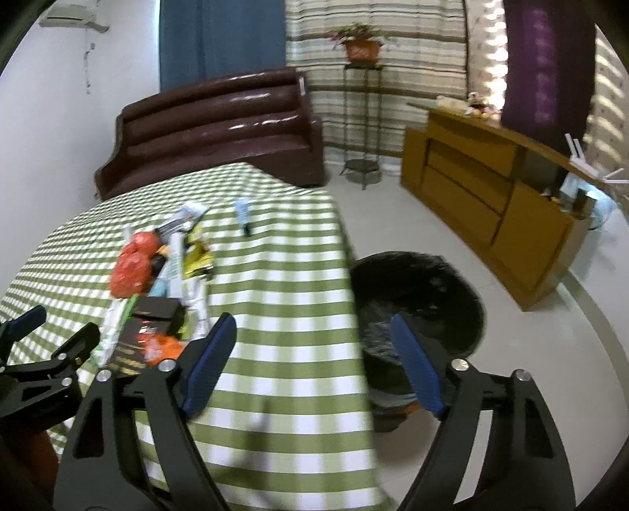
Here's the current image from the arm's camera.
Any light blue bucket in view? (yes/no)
no
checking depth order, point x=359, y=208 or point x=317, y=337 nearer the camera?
point x=317, y=337
